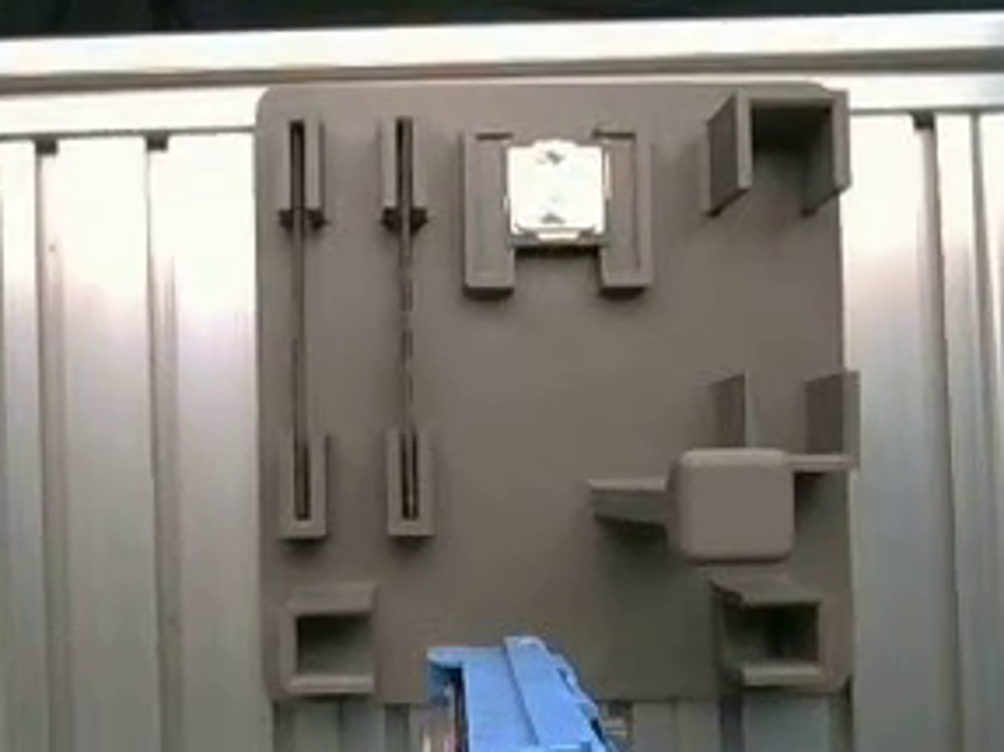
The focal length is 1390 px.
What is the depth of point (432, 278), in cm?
48.5
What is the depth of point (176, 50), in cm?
49.2
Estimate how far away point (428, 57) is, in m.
0.49
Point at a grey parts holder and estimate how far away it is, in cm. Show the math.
Pixel: (557, 396)
Edges: (260, 393), (855, 393)
Apparent size = 855 - 260 = 595 px
True size ~ 20.0 cm
Distance = focal length * true size / apparent size = 1390 * 20.0 / 595 = 46.7 cm
